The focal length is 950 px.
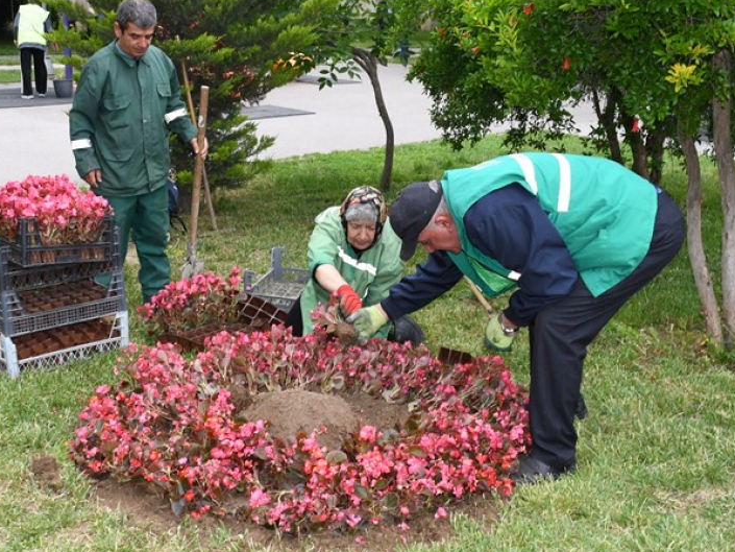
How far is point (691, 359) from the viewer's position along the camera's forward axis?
232 inches

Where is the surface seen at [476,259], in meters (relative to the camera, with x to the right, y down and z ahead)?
(0.47, -0.07, 4.12)

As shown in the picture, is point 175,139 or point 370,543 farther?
point 175,139

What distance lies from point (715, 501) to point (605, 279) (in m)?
1.05

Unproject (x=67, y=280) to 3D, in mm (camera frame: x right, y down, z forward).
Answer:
(-1736, 24, 5417)

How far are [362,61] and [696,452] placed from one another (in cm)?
724

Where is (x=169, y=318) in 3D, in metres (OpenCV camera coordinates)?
(-1.26, 0.27, 6.00)

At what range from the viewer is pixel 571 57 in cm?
568

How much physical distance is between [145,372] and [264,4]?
17.6 feet

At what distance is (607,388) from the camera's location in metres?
5.31

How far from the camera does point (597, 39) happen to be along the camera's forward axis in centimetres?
573

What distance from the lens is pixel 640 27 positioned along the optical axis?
5299mm

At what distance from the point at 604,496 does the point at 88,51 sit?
253 inches

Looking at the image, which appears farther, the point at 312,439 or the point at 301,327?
the point at 301,327

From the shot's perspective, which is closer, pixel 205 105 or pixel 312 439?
pixel 312 439

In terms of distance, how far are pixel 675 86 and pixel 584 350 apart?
1788 mm

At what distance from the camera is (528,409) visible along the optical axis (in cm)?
456

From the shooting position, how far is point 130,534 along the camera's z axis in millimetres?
3720

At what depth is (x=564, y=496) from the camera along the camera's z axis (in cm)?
408

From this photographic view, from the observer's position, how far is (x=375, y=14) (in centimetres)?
1011

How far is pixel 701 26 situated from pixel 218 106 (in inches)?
212

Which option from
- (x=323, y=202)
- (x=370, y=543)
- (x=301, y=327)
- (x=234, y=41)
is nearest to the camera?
(x=370, y=543)

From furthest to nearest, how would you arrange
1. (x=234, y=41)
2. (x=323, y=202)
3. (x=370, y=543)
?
(x=323, y=202), (x=234, y=41), (x=370, y=543)
